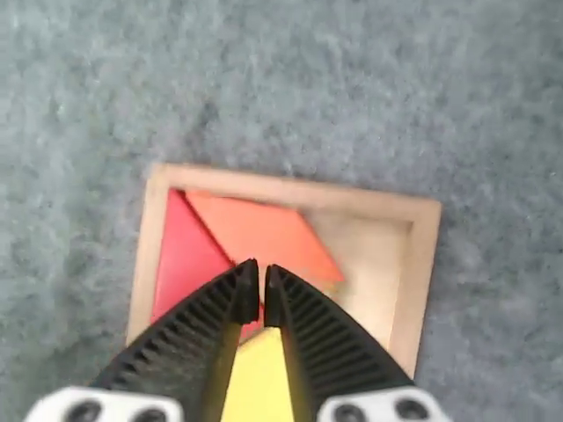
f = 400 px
How far is the surface at <449, 273> from where the picture was taken?
[A] 65.1 centimeters [B] 33.6 centimeters [C] 17.3 centimeters [D] 8.9 centimeters
Answer: C
The surface at <395, 125> to the surface at <162, 206>, how far?
[A] 10.8 centimeters [B] 5.3 centimeters
Answer: A
How far is the surface at <499, 101> from me, looking through this camera?
[A] 16.9 centimeters [B] 7.9 centimeters
Answer: A
Guess how far the surface at <162, 206> is from the lens.
[A] 10.2 centimeters [B] 17.8 centimeters
Answer: B
